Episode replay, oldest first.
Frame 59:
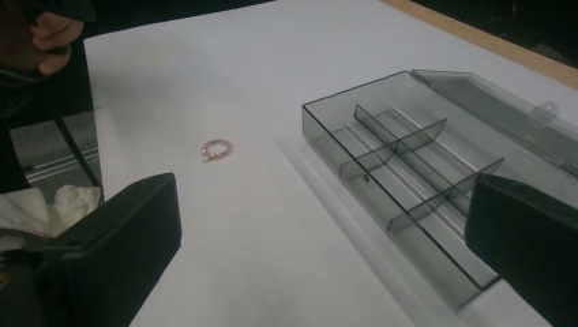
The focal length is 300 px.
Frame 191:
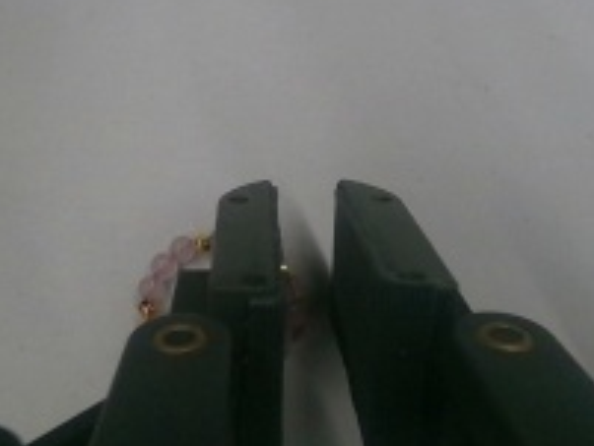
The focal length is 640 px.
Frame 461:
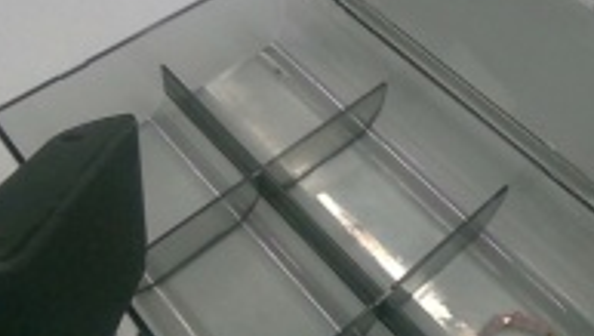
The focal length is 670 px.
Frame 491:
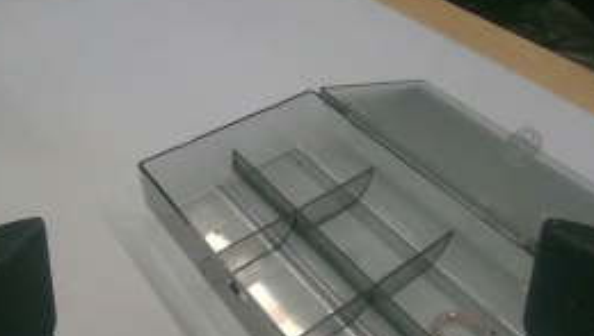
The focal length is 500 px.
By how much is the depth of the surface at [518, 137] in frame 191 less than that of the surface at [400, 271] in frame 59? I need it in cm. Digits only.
7.3
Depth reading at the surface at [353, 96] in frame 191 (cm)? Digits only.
13.1
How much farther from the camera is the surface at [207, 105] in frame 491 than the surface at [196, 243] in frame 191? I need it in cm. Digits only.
25.7
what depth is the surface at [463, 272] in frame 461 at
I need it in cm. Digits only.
23.2
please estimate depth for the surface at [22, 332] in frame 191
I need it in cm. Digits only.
10.8
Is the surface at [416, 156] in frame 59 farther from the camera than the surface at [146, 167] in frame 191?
yes
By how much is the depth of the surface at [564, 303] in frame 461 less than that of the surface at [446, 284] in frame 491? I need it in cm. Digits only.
4.8
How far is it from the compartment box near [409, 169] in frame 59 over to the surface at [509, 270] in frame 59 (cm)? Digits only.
18.9
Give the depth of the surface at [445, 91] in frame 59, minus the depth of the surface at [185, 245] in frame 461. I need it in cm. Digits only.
4.7
